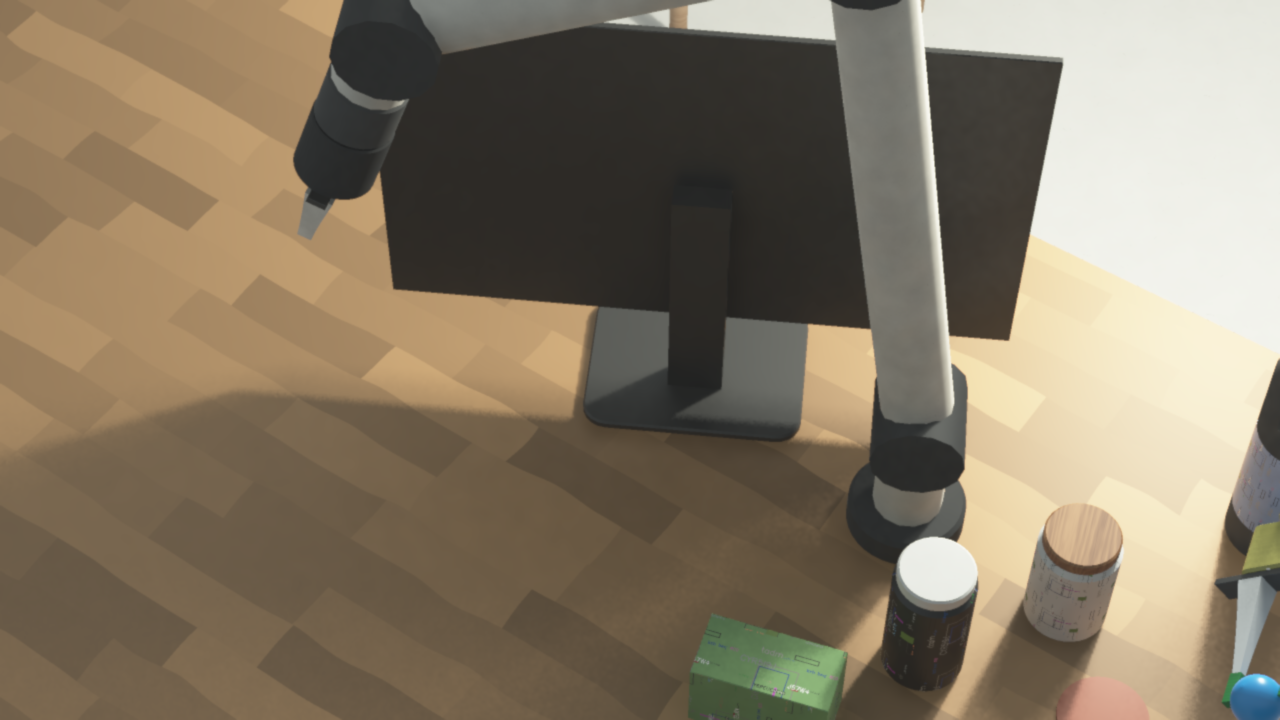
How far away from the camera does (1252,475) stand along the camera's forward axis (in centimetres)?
226.6

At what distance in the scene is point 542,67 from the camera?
7.088 ft

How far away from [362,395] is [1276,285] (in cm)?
154.7

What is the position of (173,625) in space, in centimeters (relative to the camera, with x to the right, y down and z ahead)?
(-43.9, 25.0, 228.4)

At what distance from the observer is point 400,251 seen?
2377 millimetres

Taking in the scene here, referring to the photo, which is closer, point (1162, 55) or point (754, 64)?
point (754, 64)

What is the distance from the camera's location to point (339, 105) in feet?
6.467

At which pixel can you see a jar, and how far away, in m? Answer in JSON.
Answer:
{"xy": [929, 614], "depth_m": 2.140}

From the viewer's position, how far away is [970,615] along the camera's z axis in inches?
85.33

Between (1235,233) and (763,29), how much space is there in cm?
79.0

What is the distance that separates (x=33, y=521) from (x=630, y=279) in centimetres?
62.7

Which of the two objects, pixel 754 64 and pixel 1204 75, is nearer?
pixel 754 64

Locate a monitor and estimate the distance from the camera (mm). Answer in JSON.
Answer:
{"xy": [699, 205], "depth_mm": 2243}

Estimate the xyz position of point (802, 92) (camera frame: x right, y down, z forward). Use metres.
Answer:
(0.144, -0.237, 2.151)

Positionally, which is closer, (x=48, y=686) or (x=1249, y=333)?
(x=48, y=686)

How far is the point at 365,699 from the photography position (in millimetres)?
2235

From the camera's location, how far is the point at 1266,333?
3.387m

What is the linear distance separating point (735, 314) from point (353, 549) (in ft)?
1.441

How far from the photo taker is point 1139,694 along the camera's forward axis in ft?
7.357
